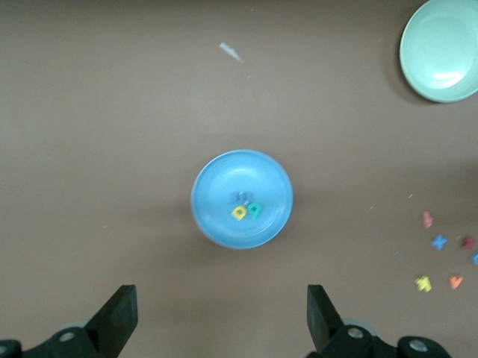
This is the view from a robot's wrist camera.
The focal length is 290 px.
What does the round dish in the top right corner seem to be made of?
It seems to be made of smooth, glossy plastic or a similar glazed material.
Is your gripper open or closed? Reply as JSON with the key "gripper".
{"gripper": "open"}
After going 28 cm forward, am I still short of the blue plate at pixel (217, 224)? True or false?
true
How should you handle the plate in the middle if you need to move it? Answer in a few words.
Grip the rim, keep it level.
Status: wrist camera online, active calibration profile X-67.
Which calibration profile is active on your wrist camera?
The active calibration profile is X-67.
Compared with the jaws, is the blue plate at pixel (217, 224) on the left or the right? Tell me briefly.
Relative to my fingers, the blue plate at pixel (217, 224) is on my left.
